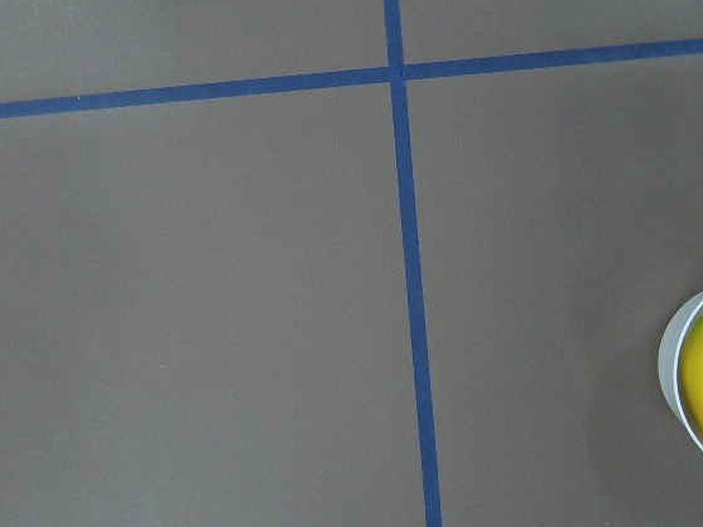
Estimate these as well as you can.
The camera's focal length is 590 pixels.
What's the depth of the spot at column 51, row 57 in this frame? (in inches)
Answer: 15.4in.
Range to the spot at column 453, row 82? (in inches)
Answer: 14.8in.
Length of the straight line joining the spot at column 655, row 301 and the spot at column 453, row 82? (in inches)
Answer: 7.4in.
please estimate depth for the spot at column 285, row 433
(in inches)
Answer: 14.8in.
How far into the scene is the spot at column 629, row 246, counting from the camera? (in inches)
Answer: 14.4in.
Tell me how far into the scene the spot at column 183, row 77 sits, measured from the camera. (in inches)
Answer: 15.2in.
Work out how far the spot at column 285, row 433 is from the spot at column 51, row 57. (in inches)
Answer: 11.5in.
